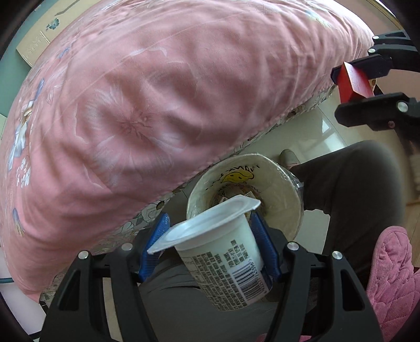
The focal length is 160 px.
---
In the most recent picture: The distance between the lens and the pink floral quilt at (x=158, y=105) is 13 centimeters.
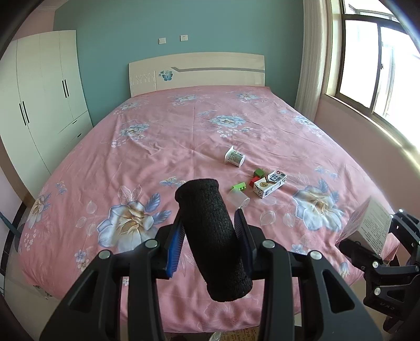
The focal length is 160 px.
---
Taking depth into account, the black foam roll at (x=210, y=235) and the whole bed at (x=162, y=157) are 63 centimeters apart.
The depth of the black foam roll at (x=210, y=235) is 9 centimeters.
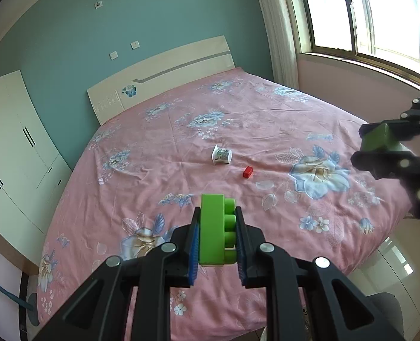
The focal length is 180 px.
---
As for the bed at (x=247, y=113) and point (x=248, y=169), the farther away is the bed at (x=247, y=113).
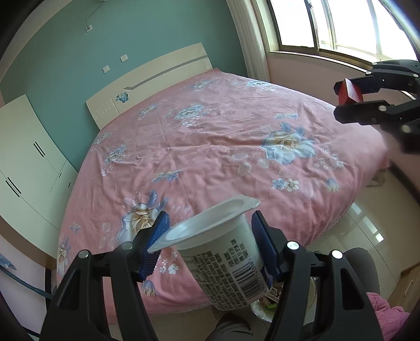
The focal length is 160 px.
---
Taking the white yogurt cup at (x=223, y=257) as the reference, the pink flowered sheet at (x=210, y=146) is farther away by 62 centimeters.
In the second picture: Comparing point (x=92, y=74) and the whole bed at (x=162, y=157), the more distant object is point (x=92, y=74).
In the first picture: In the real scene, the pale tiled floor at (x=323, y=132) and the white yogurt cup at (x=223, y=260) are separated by 83 centimeters, point to point.
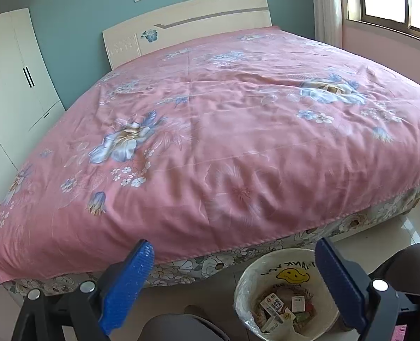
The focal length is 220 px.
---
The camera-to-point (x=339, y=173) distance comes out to 35 centimeters.
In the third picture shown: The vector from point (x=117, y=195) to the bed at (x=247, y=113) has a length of 80 centimeters.
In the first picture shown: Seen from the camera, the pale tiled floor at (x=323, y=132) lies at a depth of 64 centimeters.
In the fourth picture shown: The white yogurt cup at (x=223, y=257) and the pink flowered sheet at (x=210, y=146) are 64 centimeters apart.
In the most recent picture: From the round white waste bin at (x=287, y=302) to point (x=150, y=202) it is 55 centimeters.
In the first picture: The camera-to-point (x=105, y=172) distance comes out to 14 centimeters.
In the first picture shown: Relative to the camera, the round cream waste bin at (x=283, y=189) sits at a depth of 36 centimeters.
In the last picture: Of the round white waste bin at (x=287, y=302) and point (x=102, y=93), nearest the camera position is the round white waste bin at (x=287, y=302).
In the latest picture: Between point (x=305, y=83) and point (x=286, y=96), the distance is 13 centimeters.
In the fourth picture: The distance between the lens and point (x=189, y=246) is 7 centimeters.
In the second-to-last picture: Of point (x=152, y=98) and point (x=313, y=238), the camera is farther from point (x=152, y=98).
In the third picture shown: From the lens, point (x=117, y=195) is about 74 centimeters away.
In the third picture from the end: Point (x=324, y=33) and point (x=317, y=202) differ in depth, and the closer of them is point (x=317, y=202).
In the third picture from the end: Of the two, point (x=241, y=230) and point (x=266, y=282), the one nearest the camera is point (x=266, y=282).
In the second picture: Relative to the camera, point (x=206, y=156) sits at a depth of 68 centimeters.
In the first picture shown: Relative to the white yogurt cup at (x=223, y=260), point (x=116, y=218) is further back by 13 centimeters.
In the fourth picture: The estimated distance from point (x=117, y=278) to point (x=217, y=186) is 48 centimeters.
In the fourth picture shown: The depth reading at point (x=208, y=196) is 51 centimeters.
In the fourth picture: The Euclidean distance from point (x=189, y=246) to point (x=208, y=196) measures 44 centimeters.
